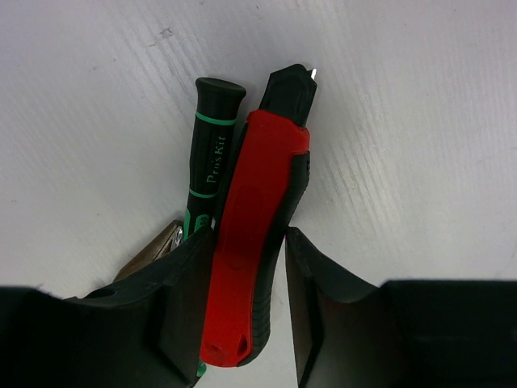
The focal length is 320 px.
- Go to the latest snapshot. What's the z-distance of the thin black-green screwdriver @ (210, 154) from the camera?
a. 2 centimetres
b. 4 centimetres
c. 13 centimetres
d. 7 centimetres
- c. 13 centimetres
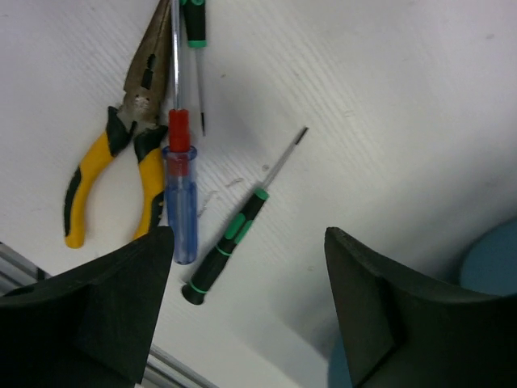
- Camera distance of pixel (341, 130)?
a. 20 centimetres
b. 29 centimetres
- a. 20 centimetres
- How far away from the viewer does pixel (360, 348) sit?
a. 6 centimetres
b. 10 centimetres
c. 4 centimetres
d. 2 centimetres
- b. 10 centimetres
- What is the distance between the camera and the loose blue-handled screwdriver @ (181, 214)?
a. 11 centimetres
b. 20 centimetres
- b. 20 centimetres
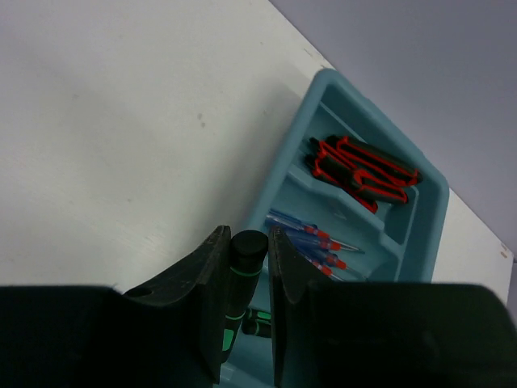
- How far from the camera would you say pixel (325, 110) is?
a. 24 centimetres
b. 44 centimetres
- b. 44 centimetres
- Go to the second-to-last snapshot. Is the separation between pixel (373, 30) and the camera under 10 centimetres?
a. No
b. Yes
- a. No
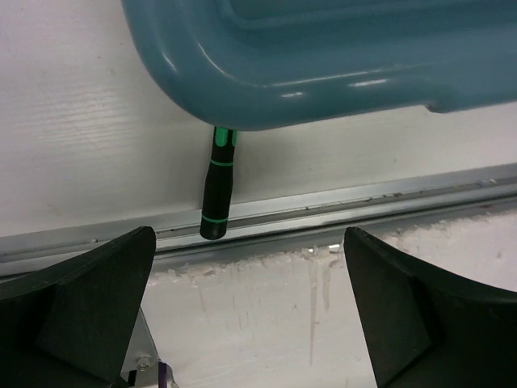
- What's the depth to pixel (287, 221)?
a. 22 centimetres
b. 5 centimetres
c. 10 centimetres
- a. 22 centimetres
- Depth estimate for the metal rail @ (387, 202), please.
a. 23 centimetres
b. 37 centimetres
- a. 23 centimetres
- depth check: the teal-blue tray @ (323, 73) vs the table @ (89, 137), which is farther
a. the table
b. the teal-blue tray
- a. the table
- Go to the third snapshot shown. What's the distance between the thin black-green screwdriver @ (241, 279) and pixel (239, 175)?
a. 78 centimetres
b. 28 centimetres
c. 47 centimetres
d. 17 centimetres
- b. 28 centimetres
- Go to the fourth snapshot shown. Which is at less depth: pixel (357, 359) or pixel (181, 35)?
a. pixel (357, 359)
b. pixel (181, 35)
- b. pixel (181, 35)
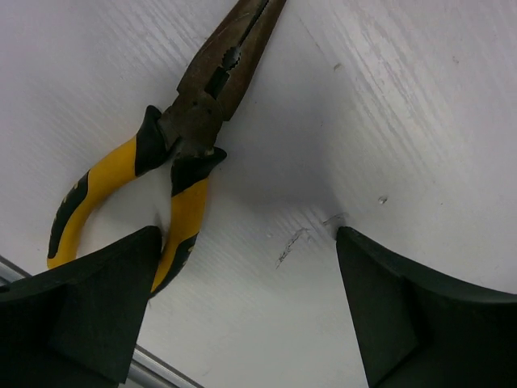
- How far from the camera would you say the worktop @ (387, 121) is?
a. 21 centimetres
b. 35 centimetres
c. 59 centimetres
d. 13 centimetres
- d. 13 centimetres
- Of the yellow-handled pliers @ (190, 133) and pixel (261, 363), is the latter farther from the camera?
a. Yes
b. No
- a. Yes
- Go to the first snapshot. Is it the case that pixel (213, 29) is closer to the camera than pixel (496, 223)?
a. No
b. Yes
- b. Yes
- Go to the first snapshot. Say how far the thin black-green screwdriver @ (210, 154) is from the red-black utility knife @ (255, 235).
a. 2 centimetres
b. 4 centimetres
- b. 4 centimetres
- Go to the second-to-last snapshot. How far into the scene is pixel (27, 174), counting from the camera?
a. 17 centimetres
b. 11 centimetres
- a. 17 centimetres
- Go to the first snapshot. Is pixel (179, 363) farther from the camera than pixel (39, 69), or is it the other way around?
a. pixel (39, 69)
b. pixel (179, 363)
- a. pixel (39, 69)
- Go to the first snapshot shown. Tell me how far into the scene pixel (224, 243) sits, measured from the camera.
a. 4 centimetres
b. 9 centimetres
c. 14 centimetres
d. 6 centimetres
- c. 14 centimetres
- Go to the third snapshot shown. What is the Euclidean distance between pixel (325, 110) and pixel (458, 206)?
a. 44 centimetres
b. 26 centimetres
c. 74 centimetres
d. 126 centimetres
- a. 44 centimetres
